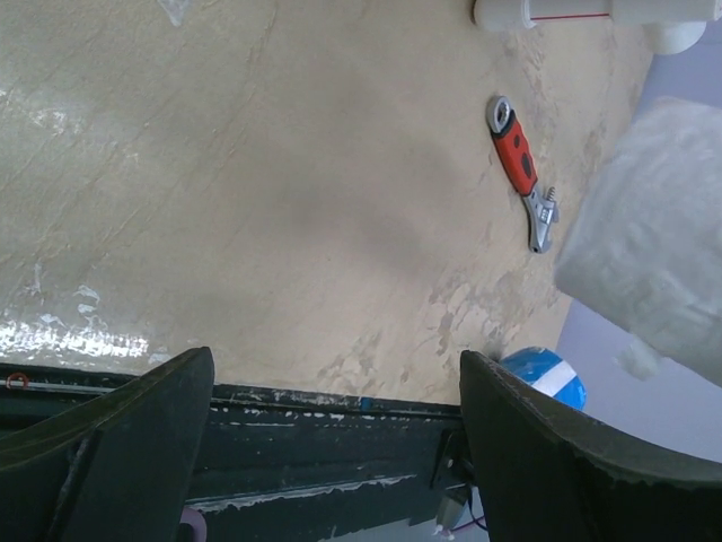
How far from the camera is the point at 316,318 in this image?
354 mm

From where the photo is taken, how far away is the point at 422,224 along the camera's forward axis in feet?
1.41

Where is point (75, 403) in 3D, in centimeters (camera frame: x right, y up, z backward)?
(-13.9, -6.4, -23.4)

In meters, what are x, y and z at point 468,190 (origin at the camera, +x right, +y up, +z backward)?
(0.104, 0.078, -0.473)

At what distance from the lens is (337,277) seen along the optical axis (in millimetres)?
360

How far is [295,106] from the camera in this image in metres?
0.29

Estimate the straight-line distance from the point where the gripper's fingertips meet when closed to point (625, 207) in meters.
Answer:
0.15

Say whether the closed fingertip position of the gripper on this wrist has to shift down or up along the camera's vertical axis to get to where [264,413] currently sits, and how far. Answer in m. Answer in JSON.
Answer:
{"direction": "down", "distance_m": 0.073}

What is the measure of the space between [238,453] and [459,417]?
1.074 feet

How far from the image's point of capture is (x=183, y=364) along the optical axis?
0.12m

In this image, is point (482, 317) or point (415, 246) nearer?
point (415, 246)

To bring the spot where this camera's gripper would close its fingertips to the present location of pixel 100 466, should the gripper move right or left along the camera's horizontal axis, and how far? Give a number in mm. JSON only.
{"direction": "left", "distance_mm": 36}

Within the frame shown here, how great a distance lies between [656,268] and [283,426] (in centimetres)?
25.8

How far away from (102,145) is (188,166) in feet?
0.14

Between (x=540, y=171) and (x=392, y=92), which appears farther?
(x=540, y=171)

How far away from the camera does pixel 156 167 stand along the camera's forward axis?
0.24m

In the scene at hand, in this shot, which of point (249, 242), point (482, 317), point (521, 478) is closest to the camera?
point (521, 478)

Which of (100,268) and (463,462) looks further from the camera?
(463,462)

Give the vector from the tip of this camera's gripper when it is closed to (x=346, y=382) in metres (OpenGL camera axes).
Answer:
(-0.004, -0.066, -0.253)

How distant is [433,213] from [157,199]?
0.26 metres

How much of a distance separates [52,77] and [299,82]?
0.440 feet

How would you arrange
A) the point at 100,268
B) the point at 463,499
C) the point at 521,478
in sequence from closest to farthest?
1. the point at 521,478
2. the point at 100,268
3. the point at 463,499

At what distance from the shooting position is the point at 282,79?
0.28m

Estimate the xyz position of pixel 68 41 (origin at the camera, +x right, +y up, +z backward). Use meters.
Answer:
(-0.121, 0.095, -0.198)

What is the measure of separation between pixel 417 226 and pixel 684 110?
0.23 m

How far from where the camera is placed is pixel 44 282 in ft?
0.70

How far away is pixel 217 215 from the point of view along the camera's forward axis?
271 mm
